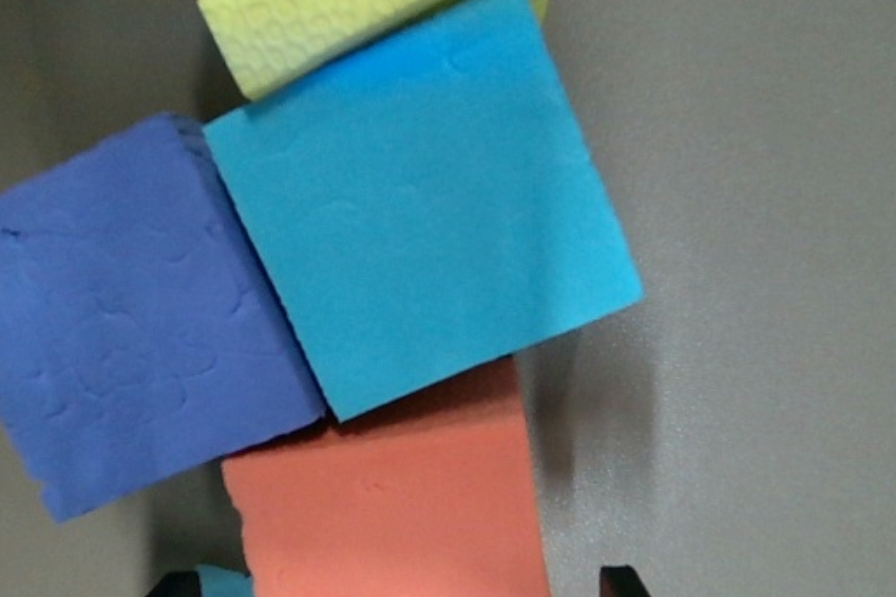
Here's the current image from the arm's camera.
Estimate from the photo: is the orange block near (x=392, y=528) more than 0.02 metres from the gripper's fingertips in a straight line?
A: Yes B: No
A
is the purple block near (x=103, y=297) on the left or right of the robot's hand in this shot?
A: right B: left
B
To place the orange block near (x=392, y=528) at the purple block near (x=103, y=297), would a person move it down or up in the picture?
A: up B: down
A
